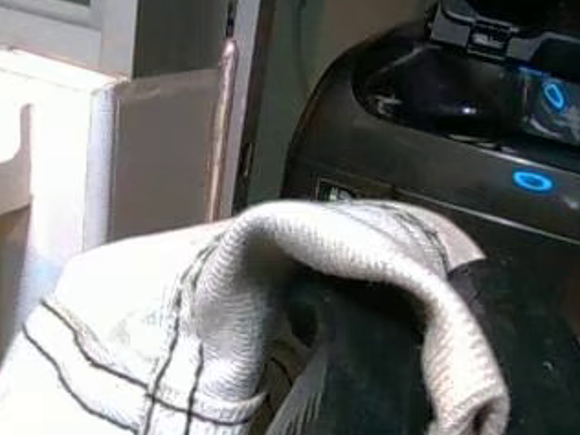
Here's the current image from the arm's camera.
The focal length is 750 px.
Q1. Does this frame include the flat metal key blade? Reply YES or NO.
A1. NO

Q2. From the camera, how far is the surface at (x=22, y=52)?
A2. ~44.3 centimetres

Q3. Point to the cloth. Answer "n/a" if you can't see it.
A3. (x=129, y=413)

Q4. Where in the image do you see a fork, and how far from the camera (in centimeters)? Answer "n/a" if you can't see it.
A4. n/a

